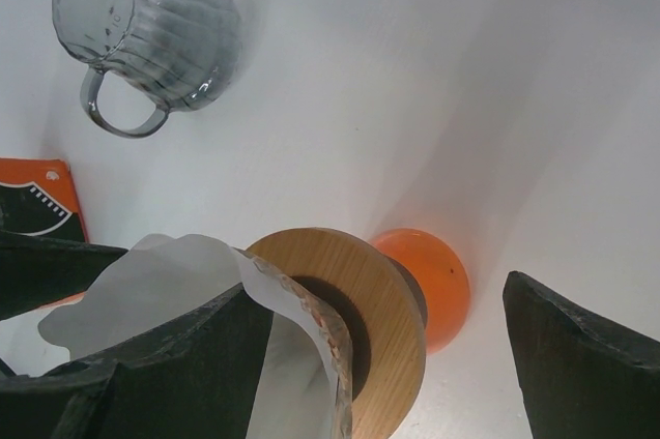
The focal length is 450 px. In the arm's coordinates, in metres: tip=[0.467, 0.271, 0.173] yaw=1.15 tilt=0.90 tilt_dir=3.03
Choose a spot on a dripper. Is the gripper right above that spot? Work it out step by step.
Dripper: pixel (367, 323)
Going straight down, the gripper lands at: (477, 242)
Gap right in the picture ≈ -0.018 m
Gap up in the picture ≈ -0.022 m
Picture right, in the arm's axes = (cos(yaw), sin(yaw)) = (cos(1.15), sin(1.15)) = (0.408, 0.913)
Picture up, in the arm's axes = (-sin(yaw), cos(yaw)) = (-0.913, 0.408)
Move = gap right · picture right + gap up · picture up = -0.018 · (0.408, 0.913) + (-0.022) · (-0.913, 0.408) = (0.013, -0.025) m
Target = tip + move = (0.467, 0.271) + (0.013, -0.025) = (0.480, 0.246) m
Length of the move = √(0.013² + (-0.025)²) = 0.028 m
Lined up (within 0.02 m)? 0.028 ≥ 0.02, so no
